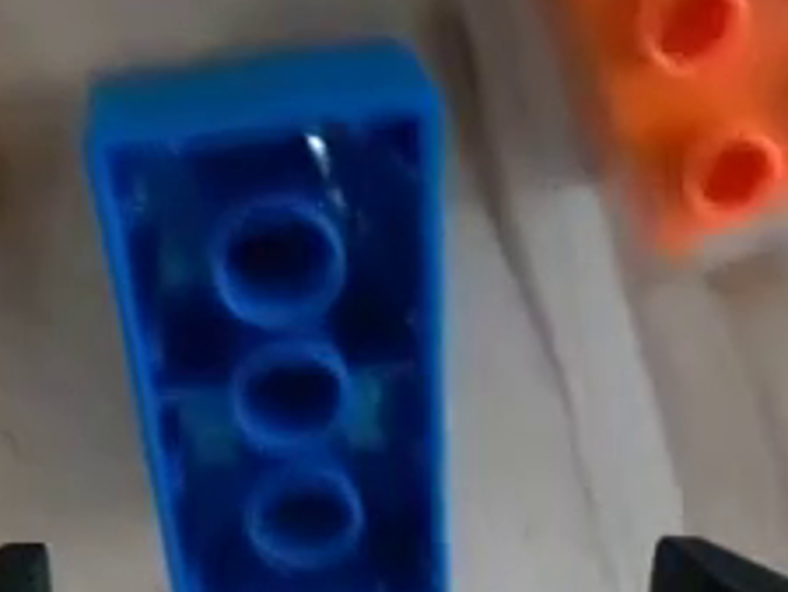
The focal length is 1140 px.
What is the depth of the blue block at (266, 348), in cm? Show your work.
Actual size ≈ 3.2 cm
Edge pixels: (129, 368), (441, 324)
Apparent size = √((441 − 129)² + (368 − 324)²) = 315 px
Depth = focal length × actual size / apparent size = 1140 × 3.2 / 315 = 11.6 cm
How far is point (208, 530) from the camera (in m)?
0.126
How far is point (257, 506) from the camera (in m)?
0.123
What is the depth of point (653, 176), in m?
0.113
